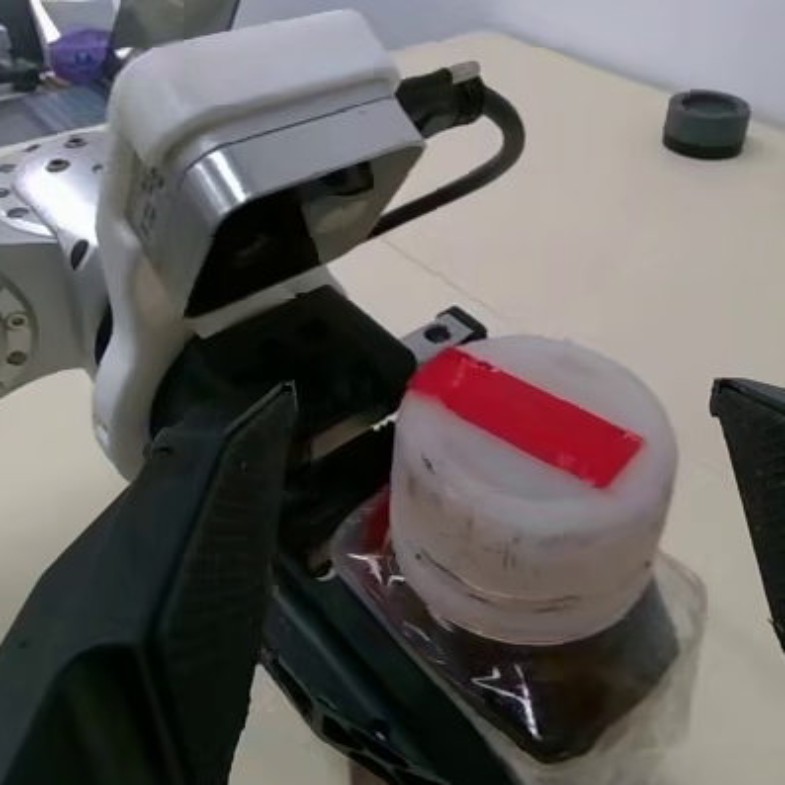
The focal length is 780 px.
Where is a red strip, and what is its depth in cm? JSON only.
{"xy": [544, 426], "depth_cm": 10.2}
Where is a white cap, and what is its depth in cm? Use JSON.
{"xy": [526, 554], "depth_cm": 9.4}
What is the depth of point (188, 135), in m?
0.109
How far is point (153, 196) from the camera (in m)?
0.119
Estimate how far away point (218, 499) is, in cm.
7.3
